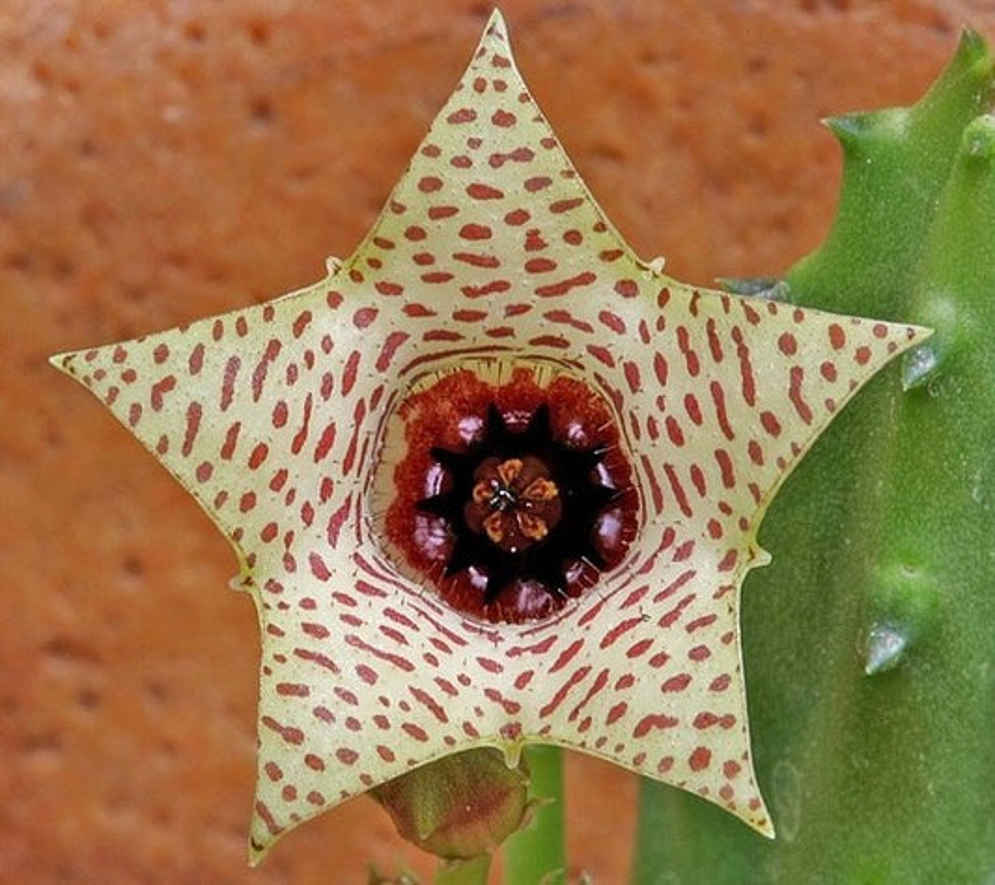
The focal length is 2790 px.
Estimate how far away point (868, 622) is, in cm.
13.2
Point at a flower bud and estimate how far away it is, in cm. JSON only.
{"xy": [458, 803], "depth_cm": 12.9}
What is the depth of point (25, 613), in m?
0.176
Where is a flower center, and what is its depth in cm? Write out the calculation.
Pixel: (504, 488)
Endpoints: (409, 389), (596, 581)
Span in the image = √((596 − 409)² + (581 − 389)²) = 268 px
True span ≈ 1.4 cm
Depth = focal length × true span / span in the image = 2790 × 1.4 / 268 = 14.6 cm
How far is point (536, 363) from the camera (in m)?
0.139
